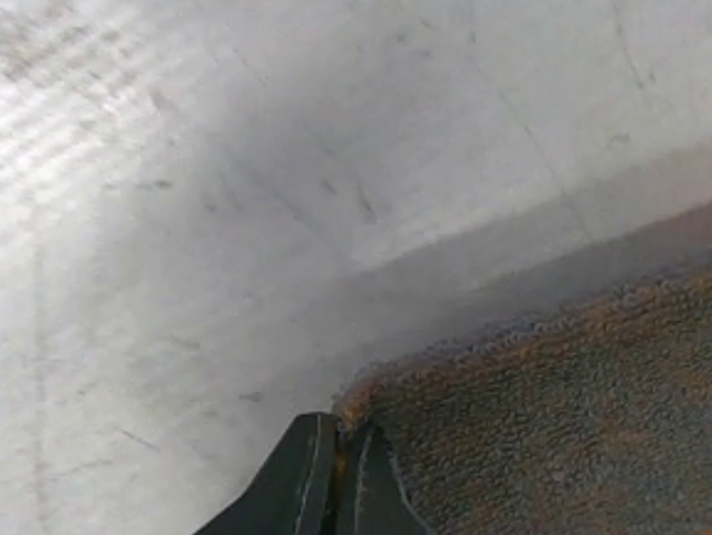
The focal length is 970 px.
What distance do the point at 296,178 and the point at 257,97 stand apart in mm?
14

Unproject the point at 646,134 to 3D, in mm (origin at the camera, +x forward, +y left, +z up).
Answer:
(163, -49, 22)

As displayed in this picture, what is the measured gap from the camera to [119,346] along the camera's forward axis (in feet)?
0.538

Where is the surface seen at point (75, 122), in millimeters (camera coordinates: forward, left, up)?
(154, 44, 23)

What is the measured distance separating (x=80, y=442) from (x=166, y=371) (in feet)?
0.066

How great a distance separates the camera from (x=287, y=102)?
0.157 m

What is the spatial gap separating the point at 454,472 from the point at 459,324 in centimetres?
2.6

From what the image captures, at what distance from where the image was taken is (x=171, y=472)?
0.171m

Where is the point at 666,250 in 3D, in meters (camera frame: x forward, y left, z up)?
(0.169, -0.054, 0.003)

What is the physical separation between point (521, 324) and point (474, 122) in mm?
36

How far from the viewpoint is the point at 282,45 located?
0.507 feet

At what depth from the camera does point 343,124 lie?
0.520 ft

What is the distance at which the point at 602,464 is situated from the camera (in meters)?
0.172

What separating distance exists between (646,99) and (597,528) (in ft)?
0.252

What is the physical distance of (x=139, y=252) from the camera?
0.526 feet

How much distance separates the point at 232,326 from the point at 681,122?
0.083 meters

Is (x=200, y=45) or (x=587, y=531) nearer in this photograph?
(x=200, y=45)

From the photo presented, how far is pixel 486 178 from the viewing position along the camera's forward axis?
0.534 feet

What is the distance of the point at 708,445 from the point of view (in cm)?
17.3
